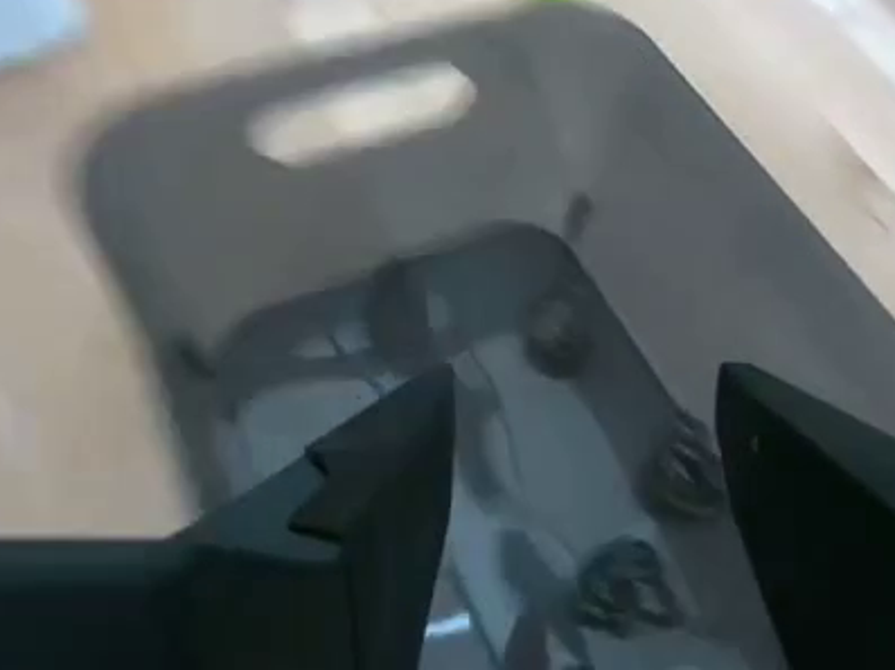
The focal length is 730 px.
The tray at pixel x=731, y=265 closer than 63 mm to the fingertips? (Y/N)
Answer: N
